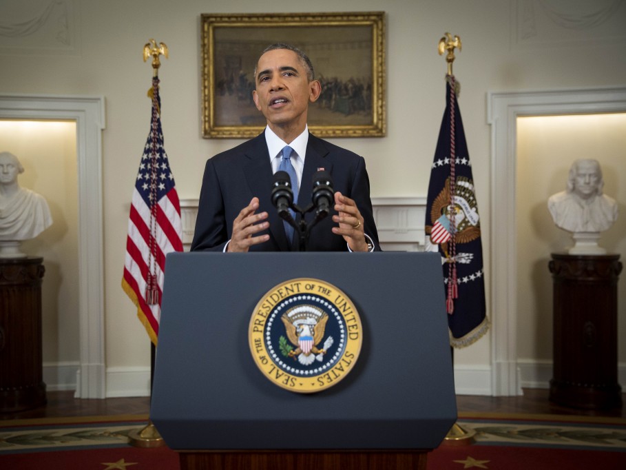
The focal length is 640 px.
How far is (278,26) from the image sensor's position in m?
5.26

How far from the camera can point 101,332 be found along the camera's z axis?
5.28 m

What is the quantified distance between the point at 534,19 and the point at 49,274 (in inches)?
183

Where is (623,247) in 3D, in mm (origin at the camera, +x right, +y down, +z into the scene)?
(2679, 104, 5629)

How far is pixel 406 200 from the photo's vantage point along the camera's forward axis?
5235mm

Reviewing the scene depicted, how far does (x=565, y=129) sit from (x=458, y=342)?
7.80 feet

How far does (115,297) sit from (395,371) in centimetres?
442

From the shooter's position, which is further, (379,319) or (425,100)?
(425,100)

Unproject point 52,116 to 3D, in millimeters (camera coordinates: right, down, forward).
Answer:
(-2128, -971, 5220)

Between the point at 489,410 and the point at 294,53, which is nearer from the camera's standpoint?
the point at 294,53

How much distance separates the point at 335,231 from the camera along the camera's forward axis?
1.67 meters

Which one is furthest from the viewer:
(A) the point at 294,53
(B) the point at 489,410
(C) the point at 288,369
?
(B) the point at 489,410

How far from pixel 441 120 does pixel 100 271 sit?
3.08m

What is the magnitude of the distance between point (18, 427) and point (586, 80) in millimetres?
5062

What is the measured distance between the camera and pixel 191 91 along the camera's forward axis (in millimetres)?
5309

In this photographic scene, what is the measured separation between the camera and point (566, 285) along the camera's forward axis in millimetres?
5084

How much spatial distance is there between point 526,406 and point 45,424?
358 cm

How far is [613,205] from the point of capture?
5066 millimetres

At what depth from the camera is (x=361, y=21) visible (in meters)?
5.26

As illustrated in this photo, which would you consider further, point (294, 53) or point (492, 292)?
point (492, 292)

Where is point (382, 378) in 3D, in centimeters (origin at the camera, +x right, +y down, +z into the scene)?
(14, 30, 133)

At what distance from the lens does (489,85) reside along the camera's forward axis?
5334 mm

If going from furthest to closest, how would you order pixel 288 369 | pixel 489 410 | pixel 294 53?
pixel 489 410
pixel 294 53
pixel 288 369
